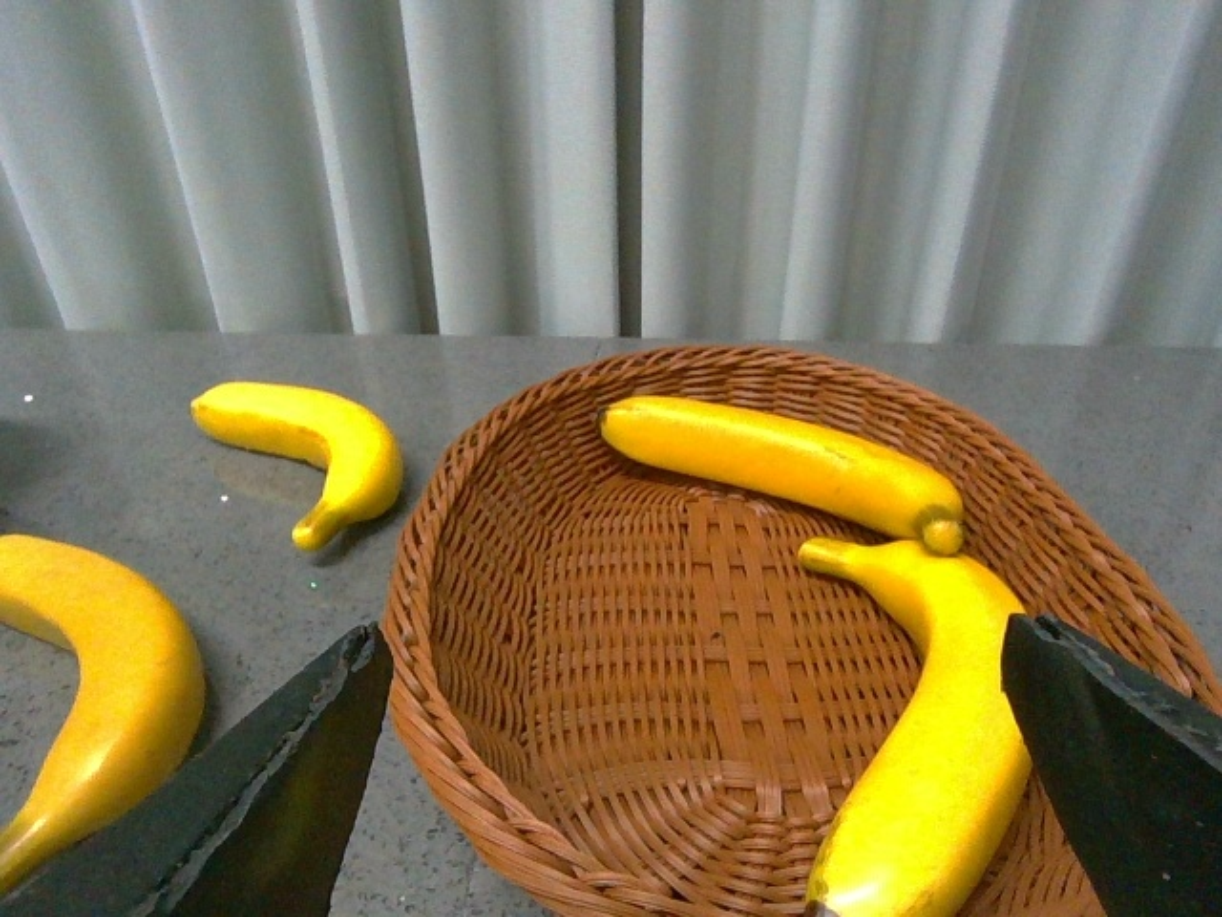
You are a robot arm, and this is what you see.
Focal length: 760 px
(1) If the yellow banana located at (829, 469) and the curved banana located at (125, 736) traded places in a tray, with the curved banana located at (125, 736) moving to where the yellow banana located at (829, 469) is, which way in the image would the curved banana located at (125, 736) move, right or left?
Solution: right
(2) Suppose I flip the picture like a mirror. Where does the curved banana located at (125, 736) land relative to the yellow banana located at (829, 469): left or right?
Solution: right
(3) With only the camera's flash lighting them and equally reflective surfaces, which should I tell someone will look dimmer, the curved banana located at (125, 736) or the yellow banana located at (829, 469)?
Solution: the yellow banana
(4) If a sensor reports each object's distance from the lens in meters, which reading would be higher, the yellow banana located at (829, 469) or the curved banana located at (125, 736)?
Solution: the yellow banana
